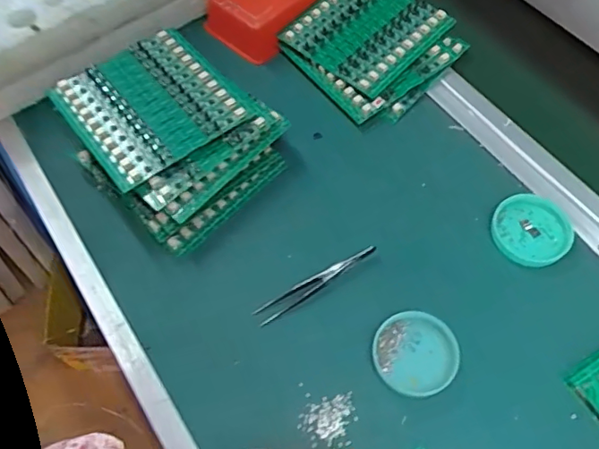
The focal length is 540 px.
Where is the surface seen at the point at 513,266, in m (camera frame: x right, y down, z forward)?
(0.189, 0.037, 0.477)

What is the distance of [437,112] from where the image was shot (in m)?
0.56

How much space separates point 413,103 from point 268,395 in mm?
329

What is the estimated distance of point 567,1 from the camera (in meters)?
0.76

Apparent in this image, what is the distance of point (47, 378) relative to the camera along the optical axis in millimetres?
1242

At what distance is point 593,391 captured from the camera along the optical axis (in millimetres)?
404

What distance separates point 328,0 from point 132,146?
0.29 m

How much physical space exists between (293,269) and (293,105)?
0.19m

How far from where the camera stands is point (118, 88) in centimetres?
49.3

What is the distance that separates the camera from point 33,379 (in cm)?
125.4

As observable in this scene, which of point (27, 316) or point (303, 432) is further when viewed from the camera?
point (27, 316)

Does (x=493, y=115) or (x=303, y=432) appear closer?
(x=303, y=432)

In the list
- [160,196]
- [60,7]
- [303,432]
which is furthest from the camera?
[60,7]

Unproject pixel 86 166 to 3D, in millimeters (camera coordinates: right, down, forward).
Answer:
(-199, -54, 506)

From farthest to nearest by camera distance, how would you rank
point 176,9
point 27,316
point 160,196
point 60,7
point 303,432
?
point 27,316 → point 176,9 → point 60,7 → point 160,196 → point 303,432

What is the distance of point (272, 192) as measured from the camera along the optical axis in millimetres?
519

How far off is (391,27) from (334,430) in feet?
1.36

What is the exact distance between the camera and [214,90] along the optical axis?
19.19 inches

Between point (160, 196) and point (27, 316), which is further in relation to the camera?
point (27, 316)

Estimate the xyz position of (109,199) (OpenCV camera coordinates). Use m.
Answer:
(-0.179, -0.023, 0.509)

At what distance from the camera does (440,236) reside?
1.633ft

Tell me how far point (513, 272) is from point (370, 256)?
0.417 feet

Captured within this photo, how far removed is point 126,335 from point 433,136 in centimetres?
34.6
